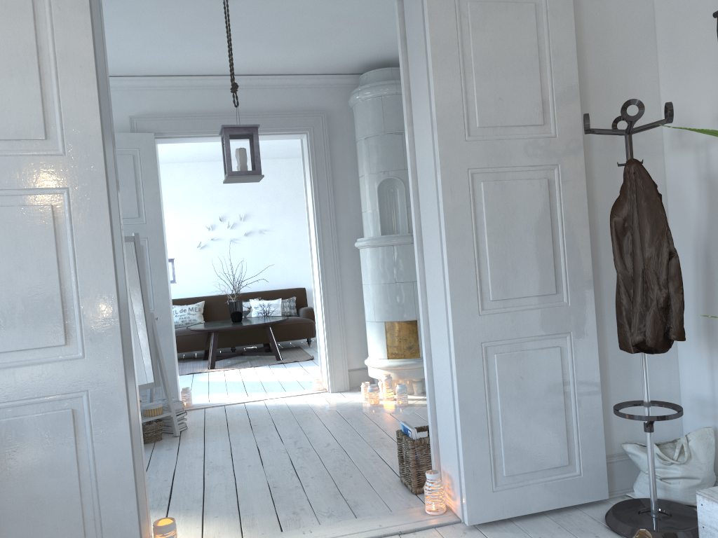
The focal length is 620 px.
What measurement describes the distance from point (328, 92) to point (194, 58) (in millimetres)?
1262

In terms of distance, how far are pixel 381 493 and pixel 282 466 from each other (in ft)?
2.52

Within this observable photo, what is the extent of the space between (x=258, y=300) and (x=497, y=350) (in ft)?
21.8

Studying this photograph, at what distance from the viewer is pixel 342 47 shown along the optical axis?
481 centimetres

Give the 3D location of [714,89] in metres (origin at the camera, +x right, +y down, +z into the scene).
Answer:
(1.46, -0.79, 2.56)

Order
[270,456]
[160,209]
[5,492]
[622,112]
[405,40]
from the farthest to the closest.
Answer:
1. [160,209]
2. [270,456]
3. [405,40]
4. [622,112]
5. [5,492]

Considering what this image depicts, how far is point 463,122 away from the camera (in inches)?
99.9

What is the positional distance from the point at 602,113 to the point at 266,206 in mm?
7067

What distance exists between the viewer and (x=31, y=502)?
213cm

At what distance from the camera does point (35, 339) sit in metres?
2.14

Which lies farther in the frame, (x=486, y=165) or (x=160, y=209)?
(x=160, y=209)

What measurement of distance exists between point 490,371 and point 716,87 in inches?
58.7

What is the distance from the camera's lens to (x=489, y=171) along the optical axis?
2573 mm

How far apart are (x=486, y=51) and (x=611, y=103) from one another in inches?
26.3

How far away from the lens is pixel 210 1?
3817 millimetres

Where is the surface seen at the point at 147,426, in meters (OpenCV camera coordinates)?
(-1.47, 1.02, 4.33)

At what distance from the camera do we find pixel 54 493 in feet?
7.08

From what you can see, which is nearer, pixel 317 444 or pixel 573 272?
pixel 573 272

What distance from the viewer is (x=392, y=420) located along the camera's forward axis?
4.42 meters

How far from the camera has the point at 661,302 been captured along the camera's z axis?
2280mm

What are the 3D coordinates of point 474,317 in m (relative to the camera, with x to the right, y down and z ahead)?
(0.47, 0.15, 2.56)

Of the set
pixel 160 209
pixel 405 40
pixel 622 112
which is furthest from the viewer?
pixel 160 209
